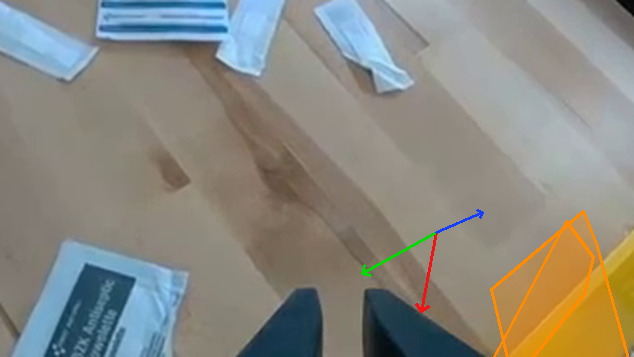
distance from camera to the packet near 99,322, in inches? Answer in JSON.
{"answer_in": 8.5}
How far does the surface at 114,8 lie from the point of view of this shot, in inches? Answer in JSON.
{"answer_in": 11.3}
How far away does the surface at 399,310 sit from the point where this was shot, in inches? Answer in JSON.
{"answer_in": 3.7}
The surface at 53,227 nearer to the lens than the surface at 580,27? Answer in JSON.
{"answer": true}
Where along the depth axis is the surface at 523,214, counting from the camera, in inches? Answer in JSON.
{"answer_in": 11.0}
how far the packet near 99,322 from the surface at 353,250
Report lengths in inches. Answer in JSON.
{"answer_in": 4.0}
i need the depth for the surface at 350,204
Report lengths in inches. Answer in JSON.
{"answer_in": 10.3}
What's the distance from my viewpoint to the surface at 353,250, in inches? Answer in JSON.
{"answer_in": 9.9}
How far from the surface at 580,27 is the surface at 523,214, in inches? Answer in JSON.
{"answer_in": 5.2}
